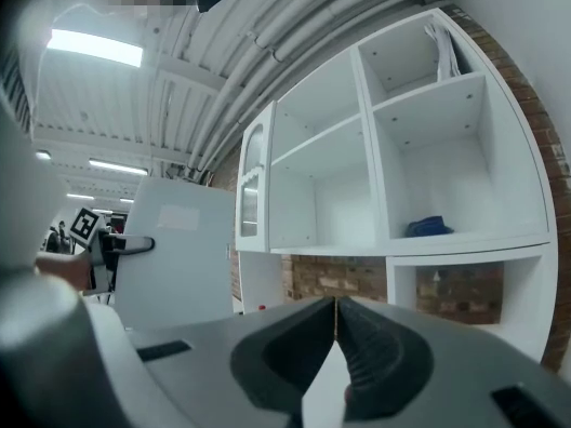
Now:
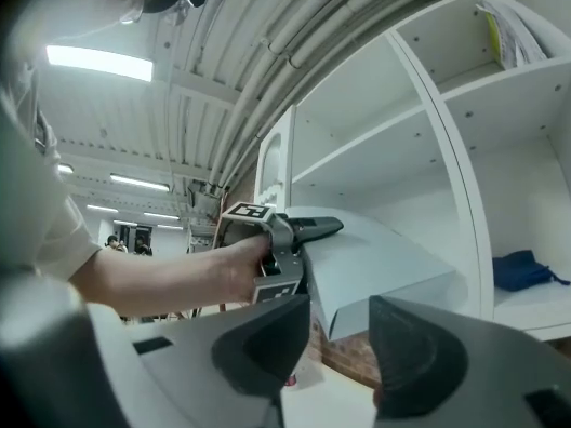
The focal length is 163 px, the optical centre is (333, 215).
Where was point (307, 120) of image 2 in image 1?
[285, 113]
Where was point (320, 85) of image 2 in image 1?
[297, 87]
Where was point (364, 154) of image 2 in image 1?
[324, 145]
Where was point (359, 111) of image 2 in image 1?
[329, 108]
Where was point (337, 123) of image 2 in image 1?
[311, 117]
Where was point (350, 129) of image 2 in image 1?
[322, 122]
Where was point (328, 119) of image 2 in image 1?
[303, 113]
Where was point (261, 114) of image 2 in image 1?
[243, 101]
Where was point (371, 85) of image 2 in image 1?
[339, 89]
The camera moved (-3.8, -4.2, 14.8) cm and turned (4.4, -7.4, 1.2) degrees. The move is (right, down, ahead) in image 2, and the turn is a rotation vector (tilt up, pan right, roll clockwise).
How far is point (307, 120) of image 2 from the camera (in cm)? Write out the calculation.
Same point in image 1: (285, 113)
Lens distortion: too large to triangulate
Depth ≈ 57.3 cm
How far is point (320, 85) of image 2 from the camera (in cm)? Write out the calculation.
Same point in image 1: (297, 87)
Lens distortion: too large to triangulate
Depth ≈ 45.8 cm
